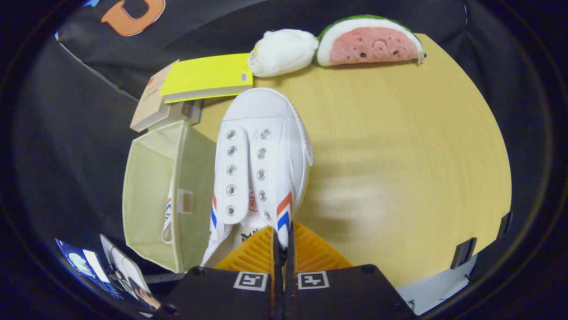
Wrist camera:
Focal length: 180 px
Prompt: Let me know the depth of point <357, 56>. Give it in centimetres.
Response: 31.9

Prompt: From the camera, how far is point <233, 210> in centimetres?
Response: 12.8

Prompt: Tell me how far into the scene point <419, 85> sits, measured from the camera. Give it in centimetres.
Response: 31.1

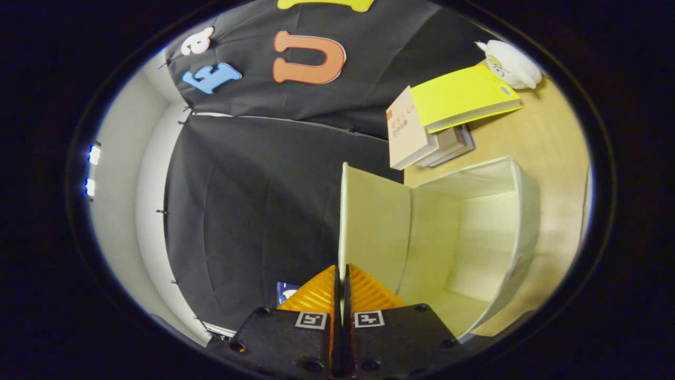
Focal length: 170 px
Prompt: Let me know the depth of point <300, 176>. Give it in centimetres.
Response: 82.0

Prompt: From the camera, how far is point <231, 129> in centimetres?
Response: 72.9

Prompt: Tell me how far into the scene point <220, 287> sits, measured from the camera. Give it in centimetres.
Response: 67.5

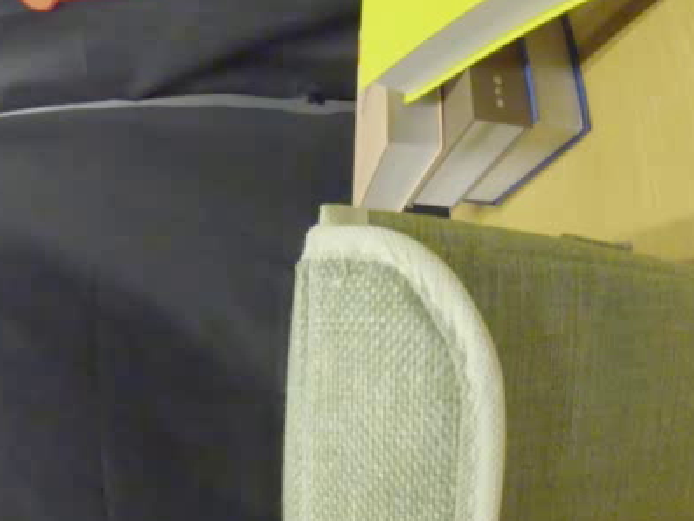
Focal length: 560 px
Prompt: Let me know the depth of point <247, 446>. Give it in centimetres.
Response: 91.3

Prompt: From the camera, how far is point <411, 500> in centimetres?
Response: 10.1

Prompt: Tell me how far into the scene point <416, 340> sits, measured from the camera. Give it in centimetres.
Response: 10.8

